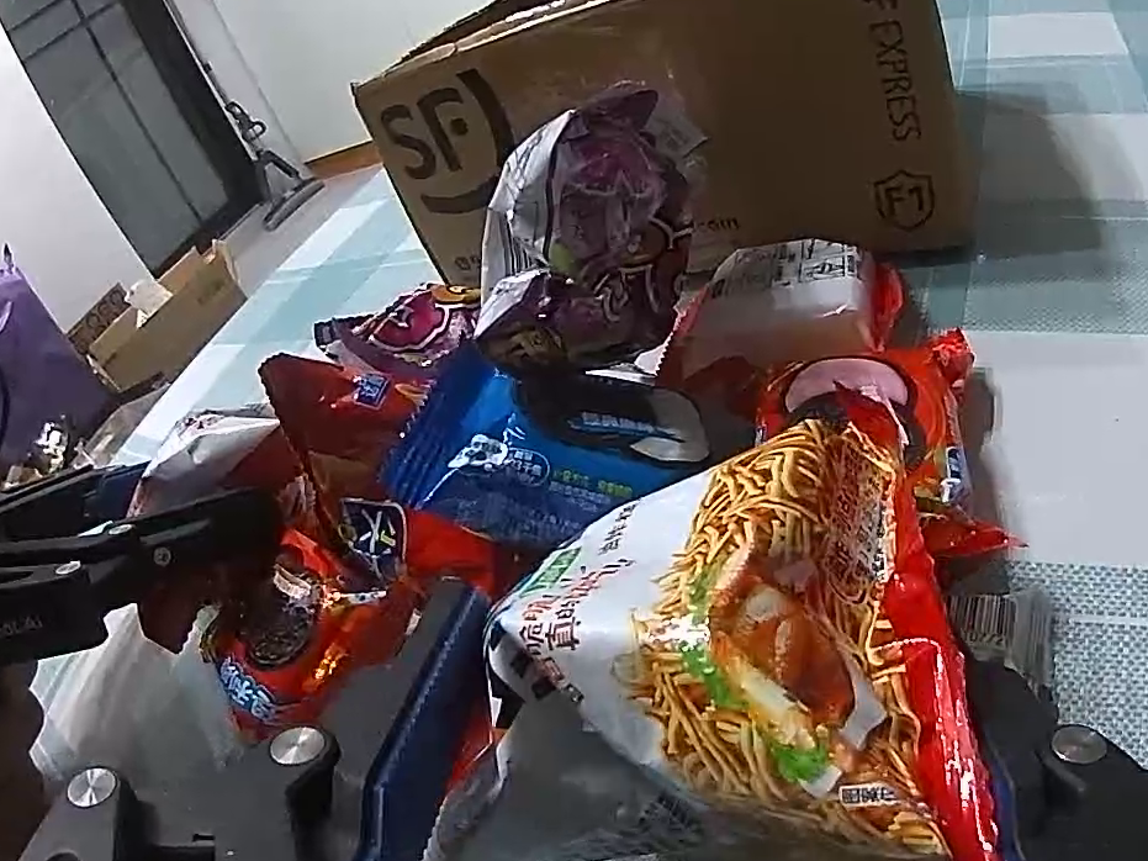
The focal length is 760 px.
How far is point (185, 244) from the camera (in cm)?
225.5
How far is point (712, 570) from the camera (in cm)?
9.0
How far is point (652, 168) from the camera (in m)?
0.17
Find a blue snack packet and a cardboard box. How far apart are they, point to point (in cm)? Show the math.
Blue snack packet: pixel (523, 461), depth ≈ 16.2 cm
Cardboard box: pixel (139, 350), depth ≈ 116.4 cm
Difference across the image ≈ 100.8 cm
Depth difference = 116.4 - 16.2 = 100.2 cm
Distance = √(difference across the image² + depth difference²) = √(100.8² + 100.2²) = 142.1 cm
